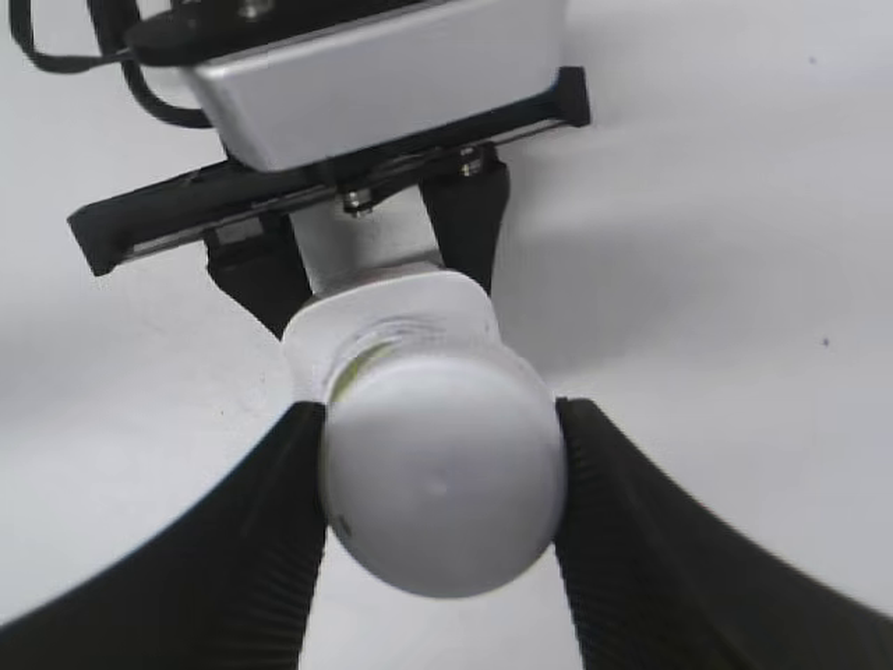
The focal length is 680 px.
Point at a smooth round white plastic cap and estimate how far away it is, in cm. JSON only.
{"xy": [444, 468], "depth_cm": 10.7}
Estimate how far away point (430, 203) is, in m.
0.221
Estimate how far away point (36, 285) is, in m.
0.269
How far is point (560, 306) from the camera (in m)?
0.272
